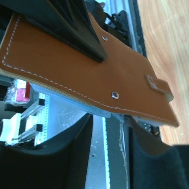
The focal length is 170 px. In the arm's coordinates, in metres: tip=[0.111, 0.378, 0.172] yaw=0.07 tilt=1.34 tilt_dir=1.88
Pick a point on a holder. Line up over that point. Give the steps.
Holder: pixel (80, 71)
Spot straight below the gripper: (187, 133)
Error right in the picture: about 0.021 m, after correcting for the viewing angle (in raw pixels, the point is left of the landing spot)
Error up in the picture: about 0.019 m
Picture right, in the arm's axes = (cos(yaw), sin(yaw)) = (cos(0.07), sin(0.07)) = (0.998, 0.070)
Picture up, in the arm's axes = (-sin(yaw), cos(yaw)) = (-0.070, 0.998)
Move = error right * picture right + error up * picture up = 0.021 * (0.998, 0.070) + 0.019 * (-0.070, 0.998) = (0.020, 0.020) m
Target = tip + move = (0.111, 0.378) + (0.020, 0.020) = (0.131, 0.398) m
Length of the move = sqrt(0.020^2 + 0.020^2) = 0.028 m
Lined up before the move (within 0.02 m)? 0.028 >= 0.02, so no
